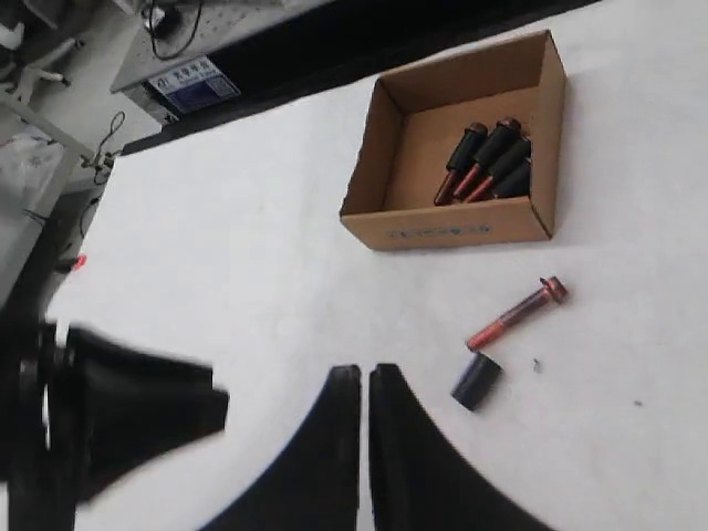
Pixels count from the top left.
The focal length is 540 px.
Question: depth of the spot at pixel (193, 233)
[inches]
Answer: 21.9 inches

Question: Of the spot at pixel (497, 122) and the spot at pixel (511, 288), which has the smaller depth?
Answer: the spot at pixel (511, 288)

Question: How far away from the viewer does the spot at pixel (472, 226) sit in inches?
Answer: 14.3 inches

